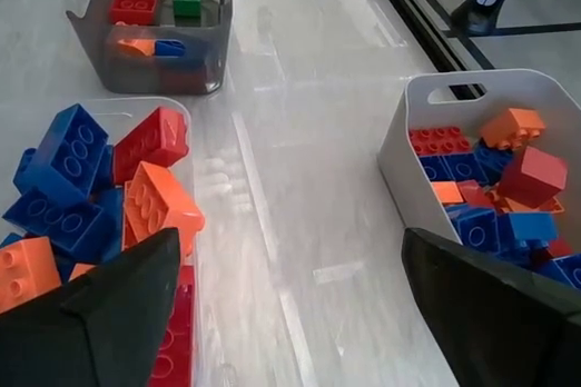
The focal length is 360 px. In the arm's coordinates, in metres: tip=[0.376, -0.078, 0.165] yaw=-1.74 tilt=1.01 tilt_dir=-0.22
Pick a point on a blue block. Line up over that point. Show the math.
Blue block: pixel (61, 169)
Going straight down, the gripper lands at: (251, 363)
Error right in the picture ≈ -0.121 m
Error up in the picture ≈ 0.088 m
Picture right, in the arm's axes = (cos(yaw), sin(yaw)) = (cos(-1.74), sin(-1.74)) = (-0.168, -0.986)
Picture up, in the arm's axes = (-sin(yaw), cos(yaw)) = (0.986, -0.168)
Move = error right * picture right + error up * picture up = -0.121 * (-0.168, -0.986) + 0.088 * (0.986, -0.168) = (0.107, 0.105) m
Target = tip + move = (0.376, -0.078) + (0.107, 0.105) = (0.483, 0.027) m
Distance to move = sqrt(0.107^2 + 0.105^2) = 0.150 m
Lined up already (within 0.02 m)? 0.150 >= 0.02, so no
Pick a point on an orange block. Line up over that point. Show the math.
Orange block: pixel (17, 269)
Going straight down, the gripper lands at: (251, 363)
Error right in the picture ≈ -0.134 m
Error up in the picture ≈ 0.032 m
Picture right, in the arm's axes = (cos(yaw), sin(yaw)) = (cos(-1.74), sin(-1.74)) = (-0.168, -0.986)
Picture up, in the arm's axes = (-sin(yaw), cos(yaw)) = (0.986, -0.168)
Move = error right * picture right + error up * picture up = -0.134 * (-0.168, -0.986) + 0.032 * (0.986, -0.168) = (0.054, 0.127) m
Target = tip + move = (0.376, -0.078) + (0.054, 0.127) = (0.430, 0.049) m
Distance to move = sqrt(0.054^2 + 0.127^2) = 0.138 m
Lined up already (within 0.02 m)? 0.138 >= 0.02, so no
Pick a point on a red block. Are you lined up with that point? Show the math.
Red block: pixel (534, 176)
Going straight down, the gripper lands at: (251, 363)
Error right in the picture ≈ 0.204 m
Error up in the picture ≈ 0.115 m
Picture right, in the arm's axes = (cos(yaw), sin(yaw)) = (cos(-1.74), sin(-1.74)) = (-0.168, -0.986)
Picture up, in the arm's axes = (-sin(yaw), cos(yaw)) = (0.986, -0.168)
Move = error right * picture right + error up * picture up = 0.204 * (-0.168, -0.986) + 0.115 * (0.986, -0.168) = (0.079, -0.220) m
Target = tip + move = (0.376, -0.078) + (0.079, -0.220) = (0.455, -0.298) m
Distance to move = sqrt(0.079^2 + (-0.220)^2) = 0.234 m
Lined up (within 0.02 m)? 0.234 >= 0.02, so no
